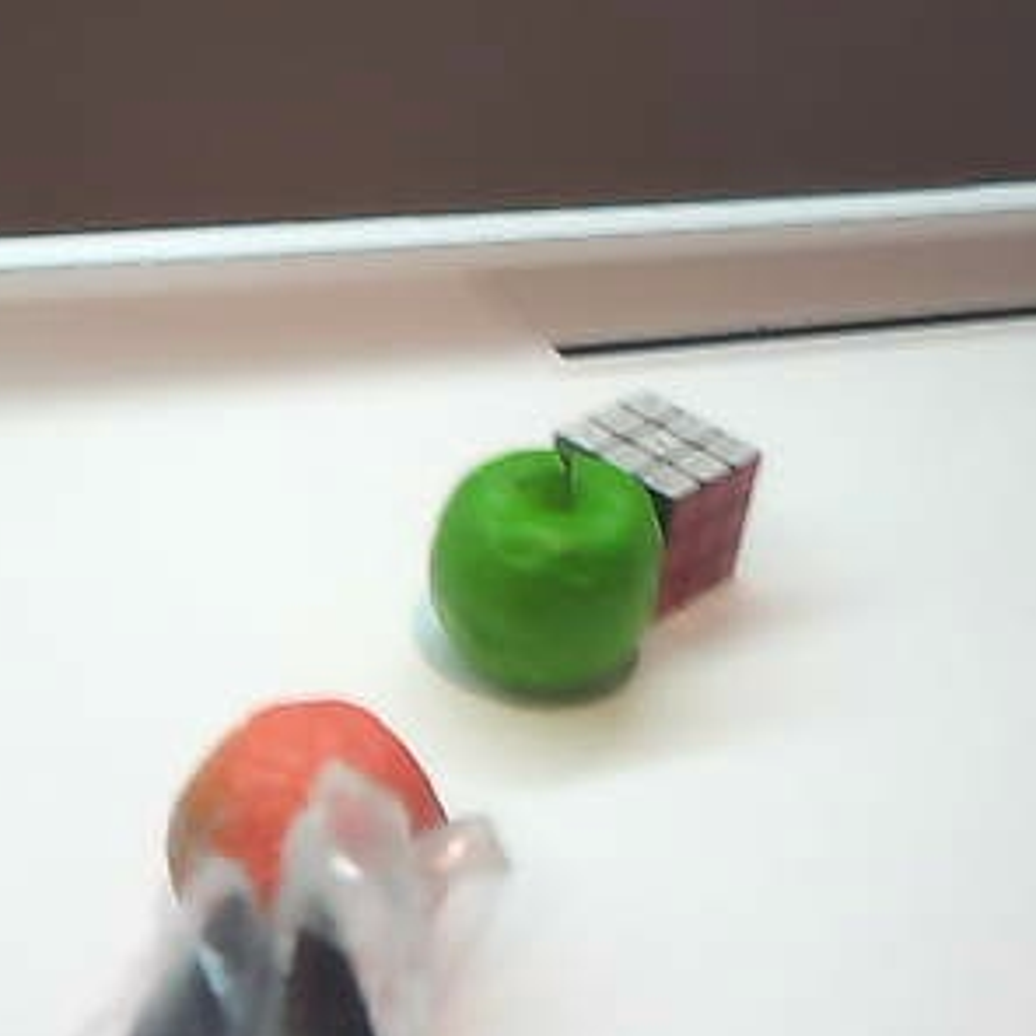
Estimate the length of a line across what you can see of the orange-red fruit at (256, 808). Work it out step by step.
Actual size ≈ 6.6 cm
Edge pixels: (170, 848), (399, 743)
Size in pixels = √((399 − 170)² + (848 − 743)²) = 252 px
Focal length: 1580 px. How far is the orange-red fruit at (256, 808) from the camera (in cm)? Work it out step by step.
Distance = focal length × actual size ÷ size in pixels = 1580 × 6.6 ÷ 252 = 41.4 cm
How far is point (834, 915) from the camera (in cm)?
46.9
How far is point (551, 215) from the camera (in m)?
0.920
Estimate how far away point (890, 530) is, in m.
0.658
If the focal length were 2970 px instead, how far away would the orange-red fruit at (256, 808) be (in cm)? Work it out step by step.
Distance = focal length × actual size ÷ size in pixels = 2970 × 6.6 ÷ 252 = 77.8 cm
